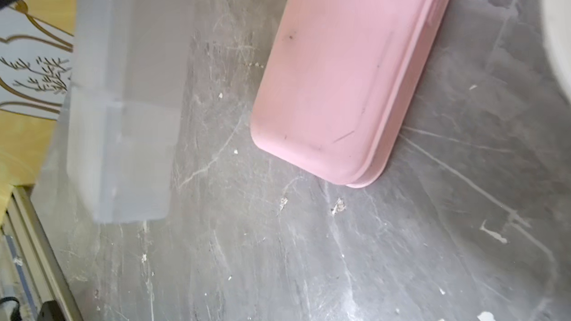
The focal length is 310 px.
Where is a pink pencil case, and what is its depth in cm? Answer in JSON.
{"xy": [355, 43], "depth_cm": 16.6}
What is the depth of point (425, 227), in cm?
16.8
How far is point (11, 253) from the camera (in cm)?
47.1
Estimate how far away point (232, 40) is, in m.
0.259
